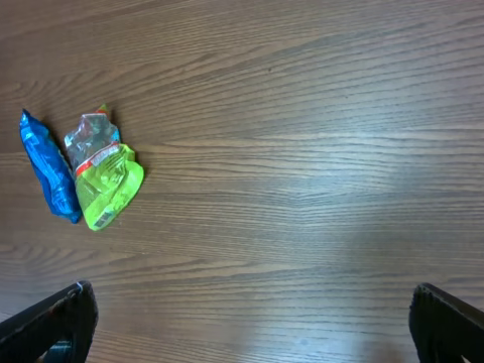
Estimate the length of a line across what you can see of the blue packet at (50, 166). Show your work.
Real span ≈ 18.5 cm
Endpoints: (28, 112), (73, 222)
Apparent span = √((73 - 28)² + (222 - 112)²) = 119 px
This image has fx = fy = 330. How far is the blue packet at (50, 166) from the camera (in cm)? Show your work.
Depth = focal length × real span / apparent span = 330 × 18.5 / 119 = 51.3 cm
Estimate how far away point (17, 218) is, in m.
0.567
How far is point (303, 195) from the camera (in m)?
0.409
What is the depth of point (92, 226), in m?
0.488
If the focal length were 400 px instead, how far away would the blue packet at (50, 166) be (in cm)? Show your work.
Depth = focal length × real span / apparent span = 400 × 18.5 / 119 = 62.2 cm
